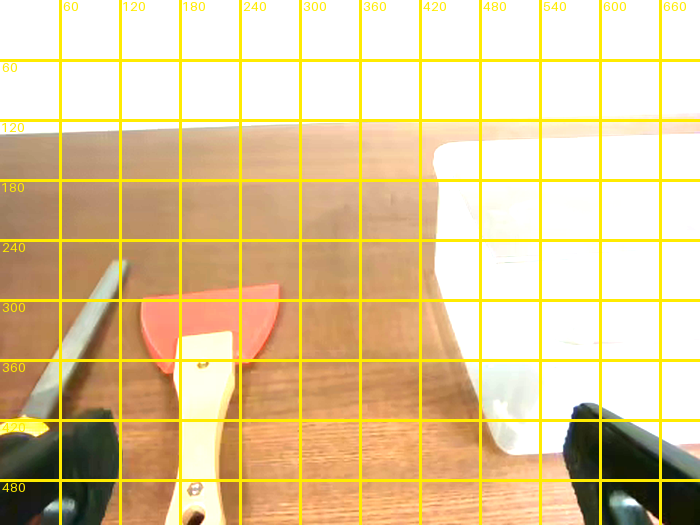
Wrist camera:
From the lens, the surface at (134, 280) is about 36.3 cm away.
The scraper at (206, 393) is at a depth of 26.3 cm.
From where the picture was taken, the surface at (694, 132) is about 58.0 cm away.
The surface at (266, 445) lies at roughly 25.7 cm from the camera.
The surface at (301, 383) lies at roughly 28.9 cm from the camera.
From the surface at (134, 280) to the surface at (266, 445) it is 18.2 cm.
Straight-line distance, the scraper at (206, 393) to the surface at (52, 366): 10.8 cm.
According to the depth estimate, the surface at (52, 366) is 29.1 cm from the camera.
